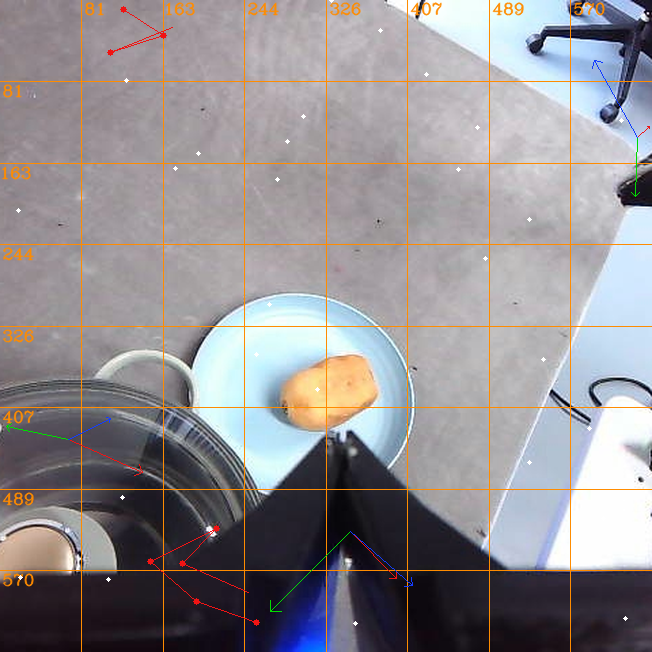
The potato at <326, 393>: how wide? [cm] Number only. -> 5.8
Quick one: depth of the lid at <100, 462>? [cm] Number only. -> 39.8
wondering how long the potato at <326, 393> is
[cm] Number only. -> 8.8
